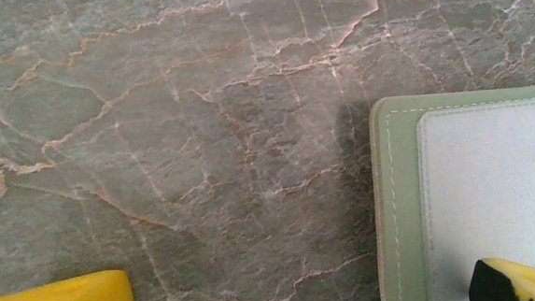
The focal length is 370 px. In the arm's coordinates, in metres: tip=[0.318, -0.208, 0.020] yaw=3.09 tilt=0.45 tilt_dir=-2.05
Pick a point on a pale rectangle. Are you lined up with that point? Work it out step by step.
Pale rectangle: pixel (513, 189)
Spot straight below the gripper: (293, 266)
Offset right in the image ≈ 0.061 m
Offset up in the image ≈ 0.020 m
Image right, in the arm's axes = (cos(yaw), sin(yaw)) = (cos(3.09), sin(3.09)) = (-0.999, 0.052)
Image up, in the arm's axes = (-sin(yaw), cos(yaw)) = (-0.052, -0.999)
Move = offset right · image right + offset up · image up = 0.061 · (-0.999, 0.052) + 0.020 · (-0.052, -0.999) = (-0.062, -0.017) m
New position = tip + move = (0.318, -0.208) + (-0.062, -0.017) = (0.256, -0.225) m
Distance to move = √((-0.062)² + (-0.017)²) = 0.064 m
Lined up (within 0.02 m)? 0.064 ≥ 0.02, so no
